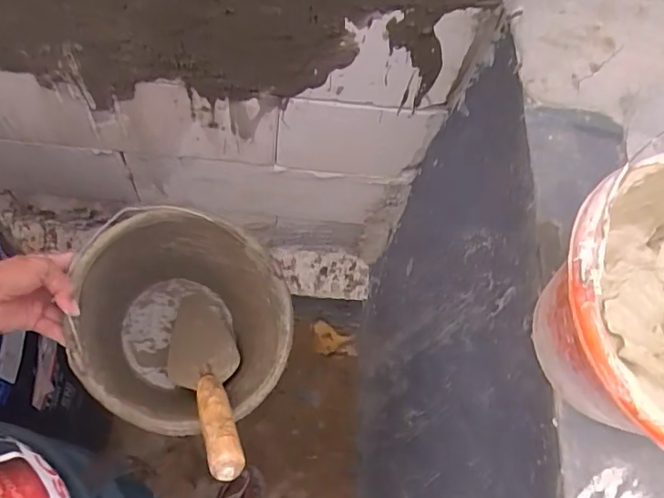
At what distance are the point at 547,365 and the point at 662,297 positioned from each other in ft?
0.371

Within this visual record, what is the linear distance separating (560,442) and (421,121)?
546 mm

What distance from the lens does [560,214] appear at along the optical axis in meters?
0.566

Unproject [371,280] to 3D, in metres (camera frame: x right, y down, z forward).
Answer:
(0.095, 0.076, 1.291)

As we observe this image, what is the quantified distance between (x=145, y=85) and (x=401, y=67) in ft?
1.289

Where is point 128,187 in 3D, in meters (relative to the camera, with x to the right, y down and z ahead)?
(-0.430, -0.130, 1.106)

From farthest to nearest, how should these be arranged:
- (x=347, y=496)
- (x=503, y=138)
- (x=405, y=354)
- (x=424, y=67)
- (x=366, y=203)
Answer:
(x=347, y=496)
(x=366, y=203)
(x=405, y=354)
(x=424, y=67)
(x=503, y=138)

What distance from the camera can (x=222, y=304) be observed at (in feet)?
2.491

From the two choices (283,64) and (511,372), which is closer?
(511,372)

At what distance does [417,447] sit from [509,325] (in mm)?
384

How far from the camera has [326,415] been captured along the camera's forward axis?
1.405m

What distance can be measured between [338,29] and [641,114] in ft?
1.281

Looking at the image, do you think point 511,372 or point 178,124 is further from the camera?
point 178,124

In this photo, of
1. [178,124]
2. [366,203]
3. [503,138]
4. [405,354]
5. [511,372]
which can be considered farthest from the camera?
[366,203]

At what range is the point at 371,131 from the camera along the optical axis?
915 mm

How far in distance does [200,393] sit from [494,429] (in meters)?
0.339

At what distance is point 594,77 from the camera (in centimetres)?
62.4

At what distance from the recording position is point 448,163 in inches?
33.39

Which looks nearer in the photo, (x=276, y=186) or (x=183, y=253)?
(x=183, y=253)

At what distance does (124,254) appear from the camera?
2.093 ft

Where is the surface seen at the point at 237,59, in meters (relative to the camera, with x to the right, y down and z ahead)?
(-0.137, -0.273, 0.765)

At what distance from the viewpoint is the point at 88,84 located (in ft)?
2.657

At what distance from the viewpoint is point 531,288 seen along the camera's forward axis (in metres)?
0.576
